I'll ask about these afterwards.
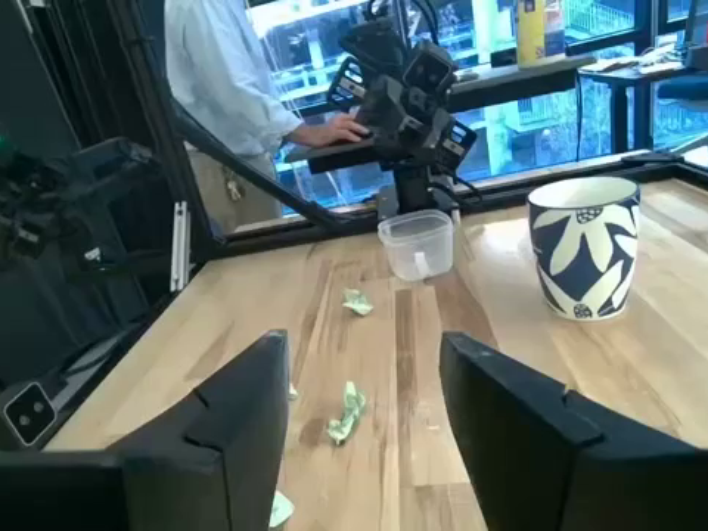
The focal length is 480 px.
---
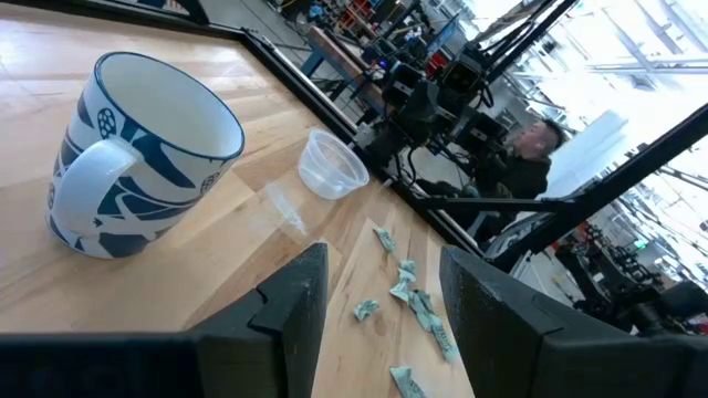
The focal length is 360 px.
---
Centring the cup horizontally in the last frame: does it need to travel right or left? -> right
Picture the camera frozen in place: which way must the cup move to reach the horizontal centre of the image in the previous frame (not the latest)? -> left
